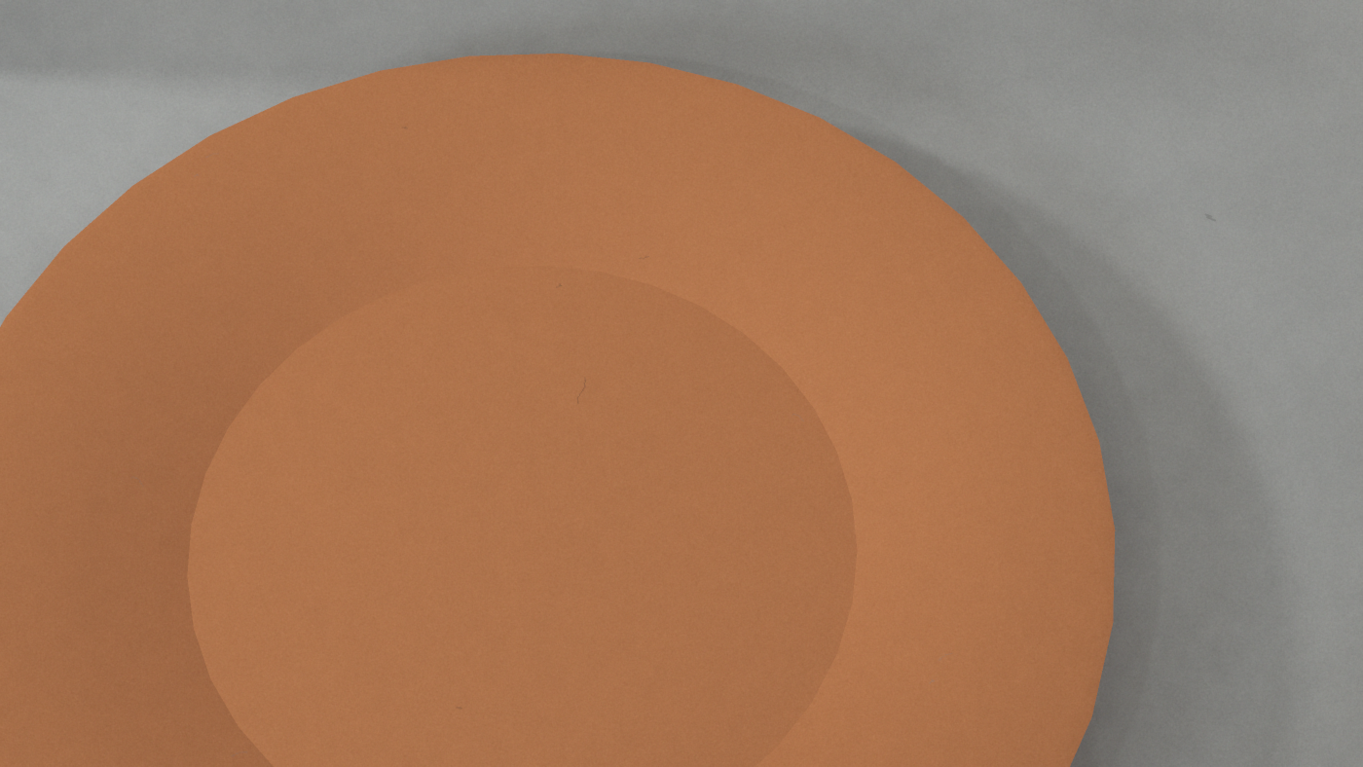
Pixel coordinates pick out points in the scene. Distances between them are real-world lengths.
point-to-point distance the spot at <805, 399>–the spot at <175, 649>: 14.6 centimetres
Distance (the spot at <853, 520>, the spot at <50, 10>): 24.4 centimetres
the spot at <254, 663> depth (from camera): 44.9 centimetres
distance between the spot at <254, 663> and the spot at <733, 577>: 10.1 centimetres
